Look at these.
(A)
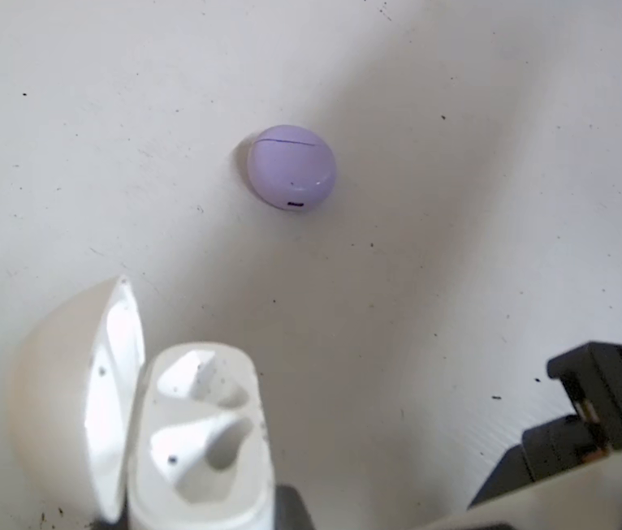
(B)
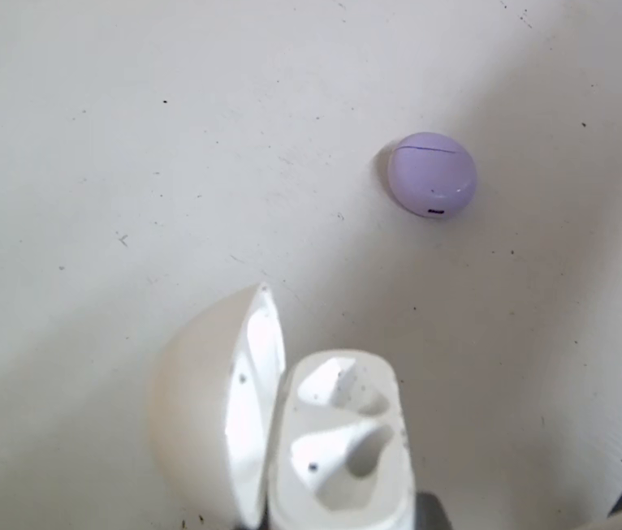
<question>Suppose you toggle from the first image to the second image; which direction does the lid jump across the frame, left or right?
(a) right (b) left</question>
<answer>a</answer>
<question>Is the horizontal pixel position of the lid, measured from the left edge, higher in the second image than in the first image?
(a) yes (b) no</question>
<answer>a</answer>
